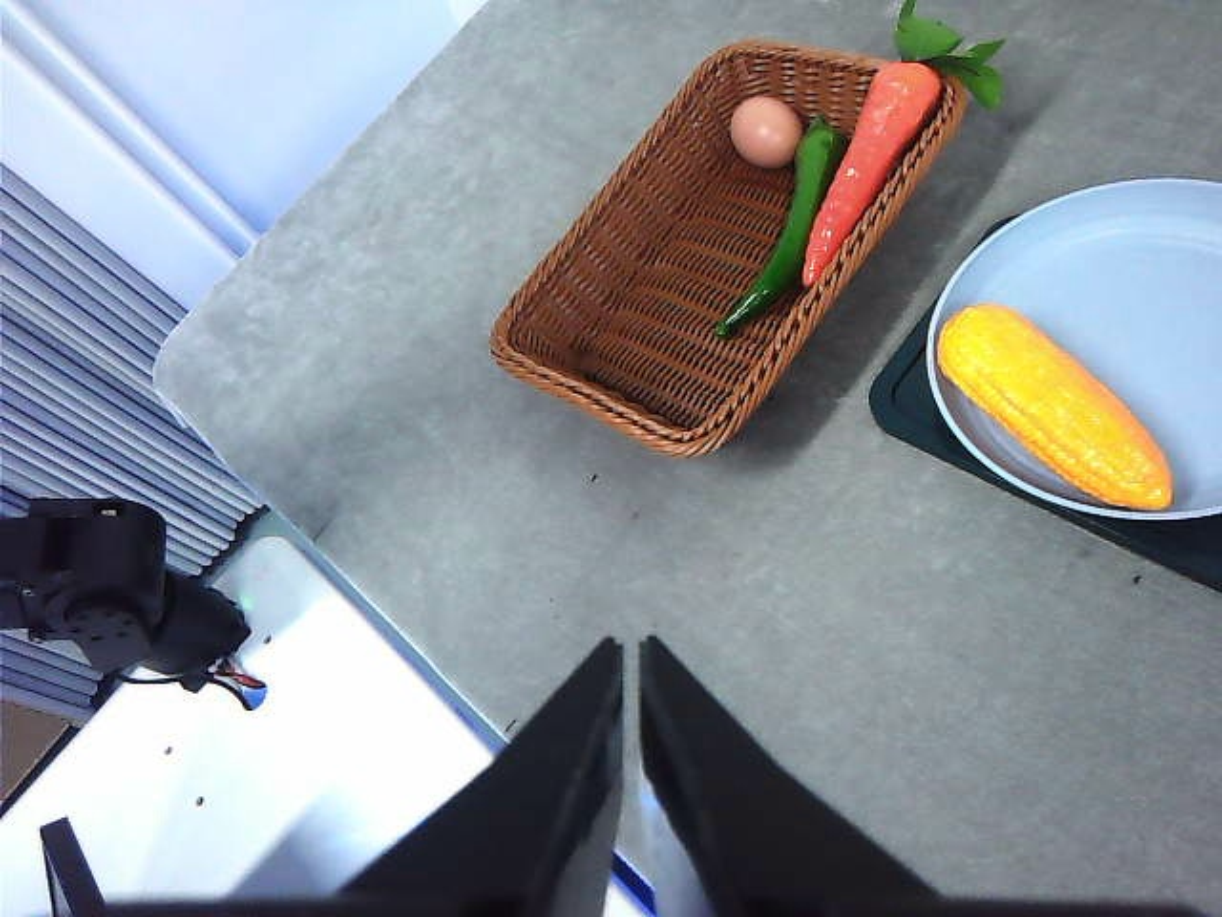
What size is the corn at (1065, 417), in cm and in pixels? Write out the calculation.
Physical size ≈ 13.3 cm
Edge pixels: (953, 318), (1167, 506)
Apparent size = sqrt((1167 - 953)^2 + (506 - 318)^2) = 285 px
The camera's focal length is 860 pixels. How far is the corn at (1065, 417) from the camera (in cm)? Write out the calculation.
Distance from the camera = focal length * physical size / apparent size = 860 * 13.3 / 285 = 40.1 cm
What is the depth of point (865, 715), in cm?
42.1
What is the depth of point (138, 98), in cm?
109.5
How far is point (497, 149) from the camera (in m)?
0.764
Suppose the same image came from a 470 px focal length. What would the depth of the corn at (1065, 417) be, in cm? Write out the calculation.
Distance from the camera = focal length * physical size / apparent size = 470 * 13.3 / 285 = 21.9 cm
